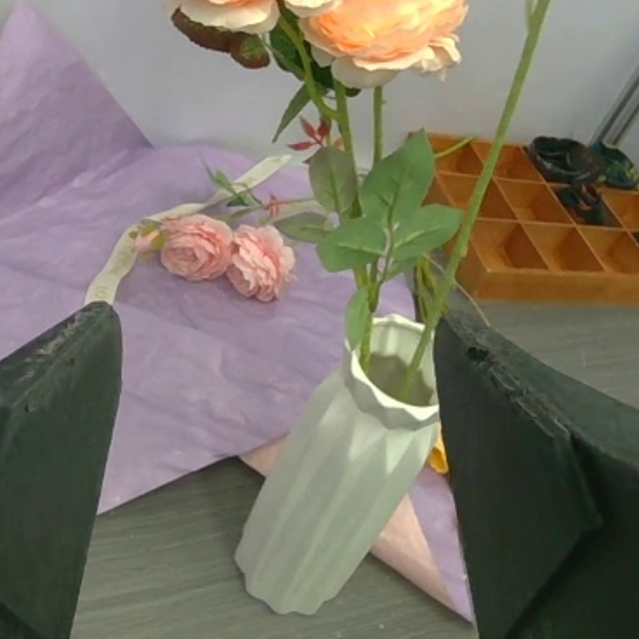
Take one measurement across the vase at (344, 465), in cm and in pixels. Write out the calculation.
True size ≈ 7.5 cm
Edge pixels: (290, 434), (403, 500)
Apparent size = sqrt((403 - 290)^2 + (500 - 434)^2) = 131 px
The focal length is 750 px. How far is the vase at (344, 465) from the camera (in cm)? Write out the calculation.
Distance = focal length * true size / apparent size = 750 * 7.5 / 131 = 42.9 cm
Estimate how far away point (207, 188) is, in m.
0.843
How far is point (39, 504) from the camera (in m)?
0.099
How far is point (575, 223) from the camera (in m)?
0.942
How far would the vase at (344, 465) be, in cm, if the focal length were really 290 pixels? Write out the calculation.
Distance = focal length * true size / apparent size = 290 * 7.5 / 131 = 16.6 cm
